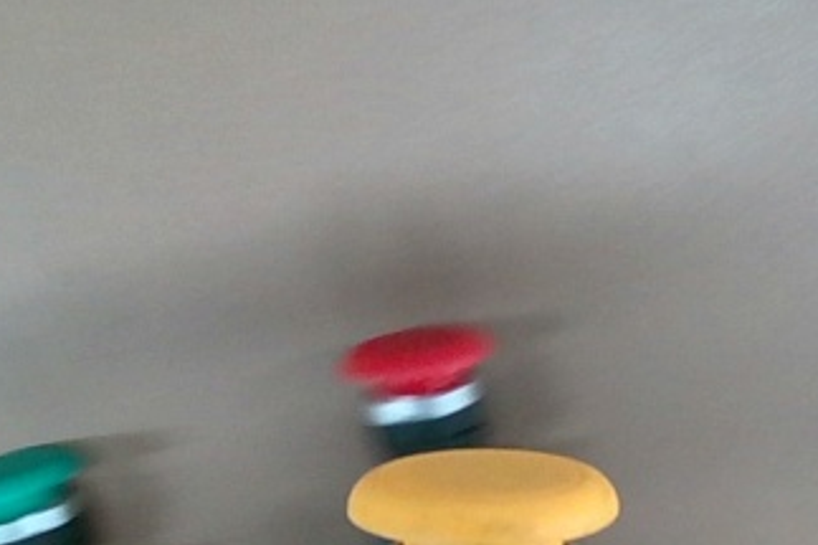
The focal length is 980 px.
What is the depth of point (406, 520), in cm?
14.4
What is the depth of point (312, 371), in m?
0.284
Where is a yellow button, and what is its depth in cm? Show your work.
Position in the image: (464, 510)
Edges: (348, 510), (616, 510)
Span in pixels = 616 - 348 = 268 px
True span ≈ 4.1 cm
Distance = focal length · true span / span in pixels = 980 · 4.1 / 268 = 15.0 cm
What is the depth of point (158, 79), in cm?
26.7
